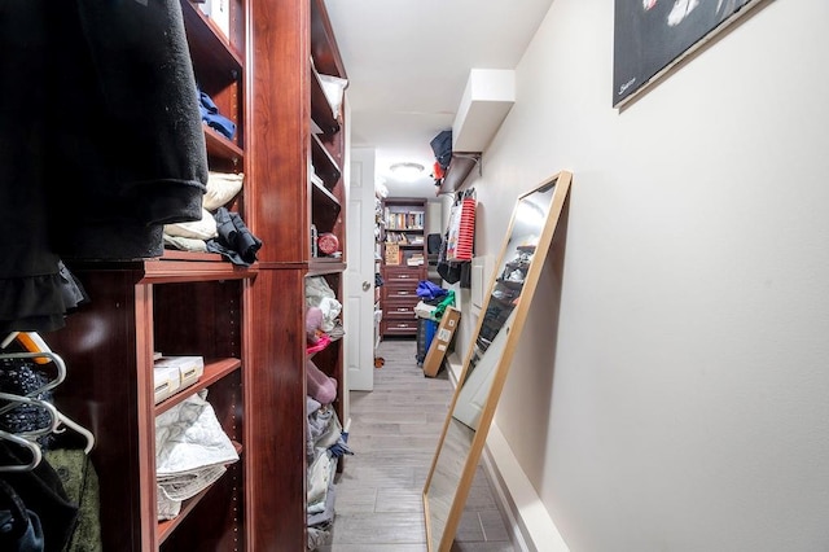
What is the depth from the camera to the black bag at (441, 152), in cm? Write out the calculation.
Edge pixels: (444, 130), (445, 170)
True span across the view ≈ 35.3 cm
Apparent span = √((445 − 444)² + (170 − 130)²) = 40 px
Focal length ≈ 330 px
Distance from the camera = focal length × true span ÷ apparent span = 330 × 35.3 ÷ 40 = 291.2 cm
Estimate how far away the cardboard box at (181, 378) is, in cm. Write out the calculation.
Edge pixels: (153, 373), (203, 373)
True span across the view ≈ 12.4 cm
Apparent span = 203 − 153 = 50 px
Distance from the camera = focal length × true span ÷ apparent span = 330 × 12.4 ÷ 50 = 81.8 cm
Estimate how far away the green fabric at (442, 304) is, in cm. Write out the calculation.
Edge pixels: (455, 293), (434, 318)
True span across the view ≈ 38.1 cm
Apparent span = √((455 − 434)² + (318 − 293)²) = 33 px
Distance from the camera = focal length × true span ÷ apparent span = 330 × 38.1 ÷ 33 = 381.0 cm
